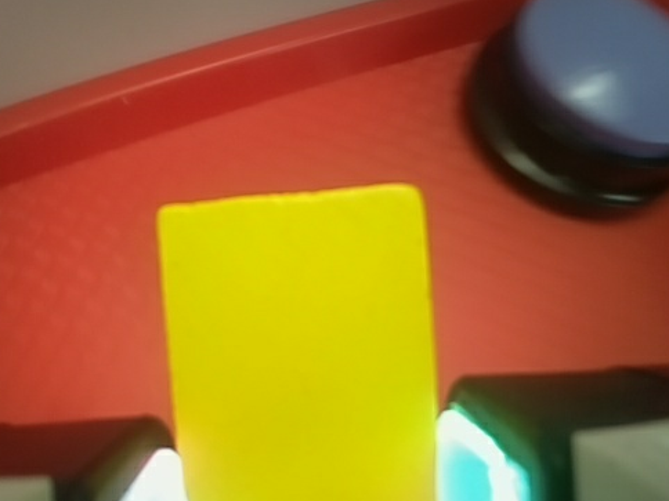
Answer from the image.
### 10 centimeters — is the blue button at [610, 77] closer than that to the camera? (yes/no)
No

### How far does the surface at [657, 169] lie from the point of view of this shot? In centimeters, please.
14.1 centimeters

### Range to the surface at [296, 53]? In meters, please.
0.156 meters

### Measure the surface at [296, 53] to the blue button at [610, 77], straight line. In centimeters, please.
9.8 centimeters

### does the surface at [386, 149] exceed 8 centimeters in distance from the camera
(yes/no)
Yes

